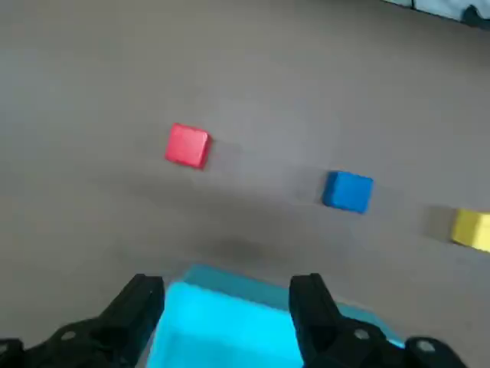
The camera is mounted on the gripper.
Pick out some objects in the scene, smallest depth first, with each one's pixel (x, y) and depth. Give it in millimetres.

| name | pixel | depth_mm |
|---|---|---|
| blue cube | [344, 190] | 394 |
| red cube | [187, 146] | 398 |
| yellow cube | [472, 228] | 417 |
| cyan plastic bin | [211, 317] | 462 |

